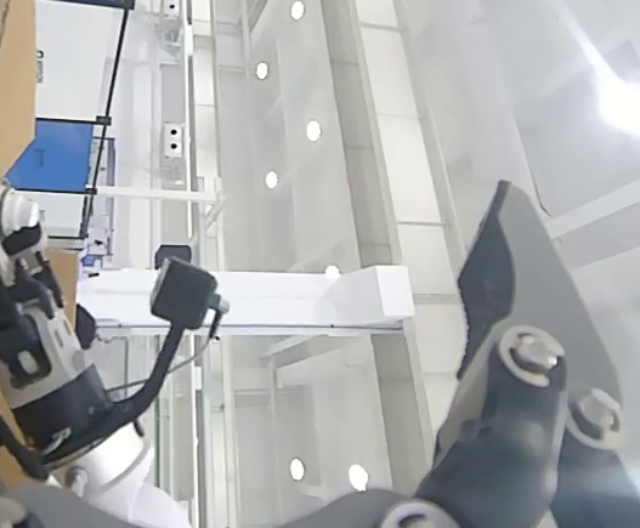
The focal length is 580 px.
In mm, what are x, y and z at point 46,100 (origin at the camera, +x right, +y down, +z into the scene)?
(-1920, -1138, 3764)

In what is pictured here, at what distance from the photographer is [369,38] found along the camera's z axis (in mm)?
6124

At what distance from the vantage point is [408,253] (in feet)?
19.718

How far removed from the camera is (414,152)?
6184 millimetres

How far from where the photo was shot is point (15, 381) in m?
0.327

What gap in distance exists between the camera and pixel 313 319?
5878mm

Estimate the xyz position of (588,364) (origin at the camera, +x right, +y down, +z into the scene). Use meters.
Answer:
(0.038, 0.014, 0.094)

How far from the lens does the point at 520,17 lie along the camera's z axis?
530.0cm

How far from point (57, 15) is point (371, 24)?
3984 millimetres

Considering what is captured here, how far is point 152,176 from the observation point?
7.301 meters

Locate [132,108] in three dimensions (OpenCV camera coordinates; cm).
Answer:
(-242.9, -202.6, 725.8)

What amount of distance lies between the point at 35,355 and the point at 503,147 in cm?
568.0

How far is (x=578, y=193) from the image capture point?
16.699 feet

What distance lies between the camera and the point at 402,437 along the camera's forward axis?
618.7 cm
